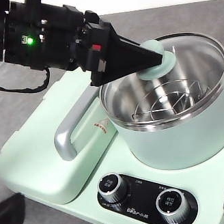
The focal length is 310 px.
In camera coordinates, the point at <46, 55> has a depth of 0.311 m.
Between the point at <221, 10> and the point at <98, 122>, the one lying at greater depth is the point at <221, 10>.
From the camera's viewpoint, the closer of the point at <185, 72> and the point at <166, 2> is the point at <185, 72>.
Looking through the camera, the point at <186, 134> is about 0.329 m away.
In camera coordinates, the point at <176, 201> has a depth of 0.327 m.
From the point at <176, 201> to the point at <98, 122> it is 0.169 m.
